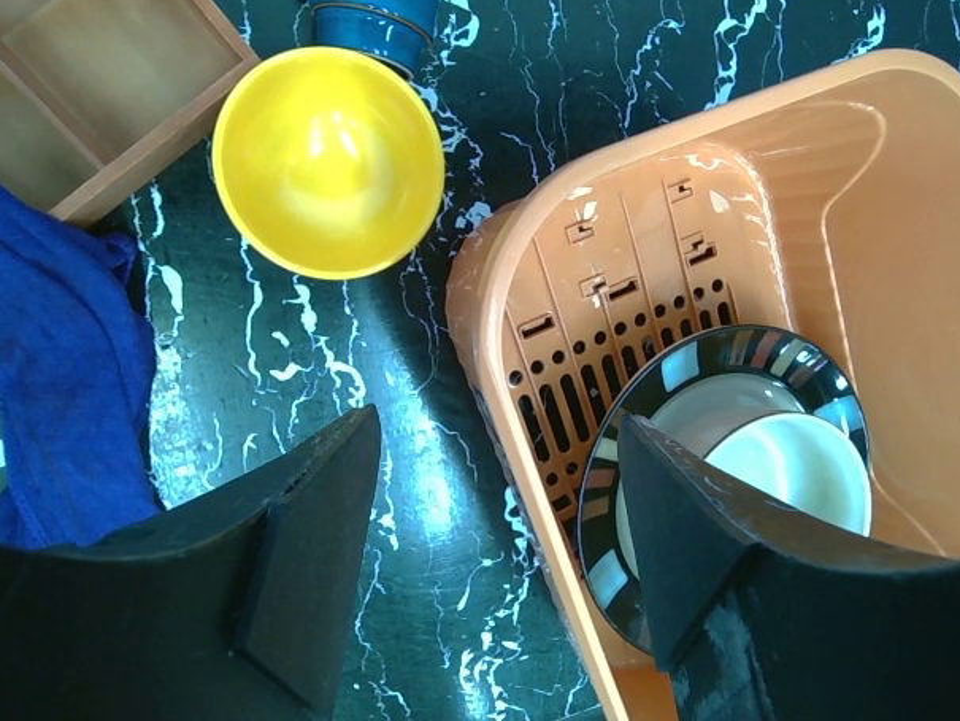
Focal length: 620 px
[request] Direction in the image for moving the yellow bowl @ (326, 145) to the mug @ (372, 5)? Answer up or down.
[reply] Up.
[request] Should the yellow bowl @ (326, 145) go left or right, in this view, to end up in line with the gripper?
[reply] Right.
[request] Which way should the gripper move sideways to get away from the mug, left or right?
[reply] Right.
